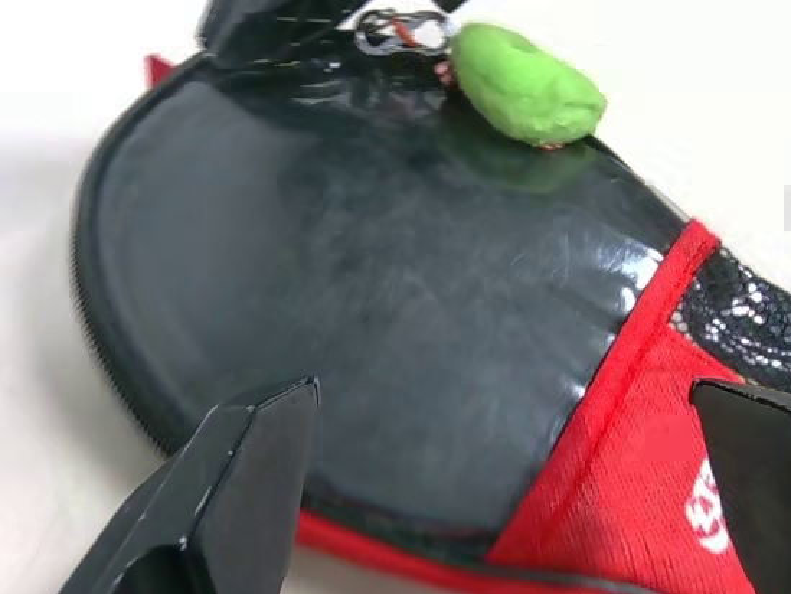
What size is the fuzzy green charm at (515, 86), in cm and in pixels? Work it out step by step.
True span ≈ 5.9 cm
Opposite edges: (452, 46), (591, 133)
Span in pixels = √((591 - 452)² + (133 - 46)²) = 164 px
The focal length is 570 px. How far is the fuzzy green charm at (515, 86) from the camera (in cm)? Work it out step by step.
Distance = focal length · true span / span in pixels = 570 · 5.9 / 164 = 20.5 cm
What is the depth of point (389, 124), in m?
0.19
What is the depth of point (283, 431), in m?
0.08
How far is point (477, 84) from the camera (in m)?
0.20
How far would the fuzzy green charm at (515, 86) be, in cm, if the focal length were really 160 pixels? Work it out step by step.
Distance = focal length · true span / span in pixels = 160 · 5.9 / 164 = 5.8 cm
